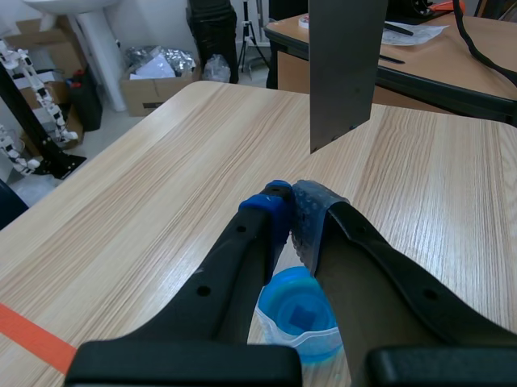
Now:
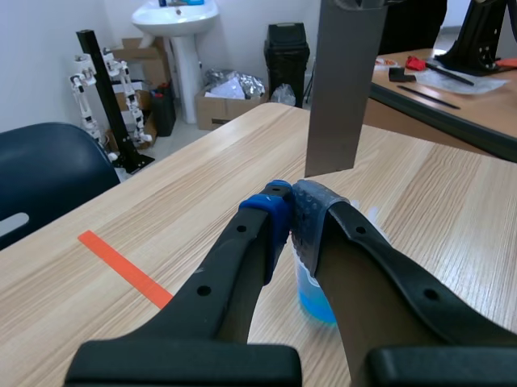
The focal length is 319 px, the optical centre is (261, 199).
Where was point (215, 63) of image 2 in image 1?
[134, 39]
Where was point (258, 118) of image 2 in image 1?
[187, 102]
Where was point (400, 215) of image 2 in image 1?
[365, 200]
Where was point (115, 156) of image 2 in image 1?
[36, 163]
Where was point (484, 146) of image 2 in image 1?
[435, 102]
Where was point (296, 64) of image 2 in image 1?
[224, 32]
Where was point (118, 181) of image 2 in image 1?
[26, 206]
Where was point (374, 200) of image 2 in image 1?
[334, 184]
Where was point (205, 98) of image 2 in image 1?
[131, 81]
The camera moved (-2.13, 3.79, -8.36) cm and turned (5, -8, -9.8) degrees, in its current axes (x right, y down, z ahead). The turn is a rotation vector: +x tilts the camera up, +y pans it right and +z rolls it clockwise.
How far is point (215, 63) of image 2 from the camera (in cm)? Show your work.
Match in image 1: (134, 39)
Lens distortion: small
Corrected for the turn = (134, 39) rotated by (-5, 8, 9.8) degrees = (211, 64)
Parallax in x = 211 − 215 = -4 px, too small to triangulate
Depth by eye ≈ 259.9 cm
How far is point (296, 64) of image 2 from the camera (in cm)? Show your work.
Match in image 1: (224, 32)
Lens distortion: small
Corrected for the turn = (224, 32) rotated by (-5, 8, 9.8) degrees = (295, 66)
Parallax in y = 66 − 64 = 2 px, too small to triangulate
Depth by eye ≈ 238.4 cm
